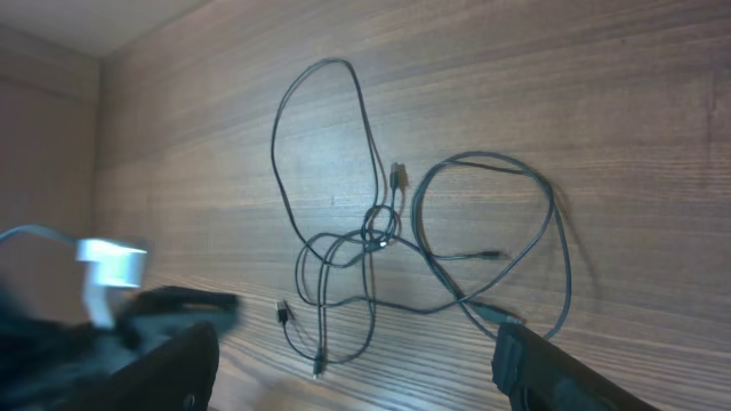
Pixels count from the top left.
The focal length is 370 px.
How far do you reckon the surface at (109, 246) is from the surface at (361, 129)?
about 11.9 in

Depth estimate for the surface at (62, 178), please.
about 33.2 in

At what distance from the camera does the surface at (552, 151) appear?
about 14.1 in

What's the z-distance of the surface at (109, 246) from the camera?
about 12.0 in

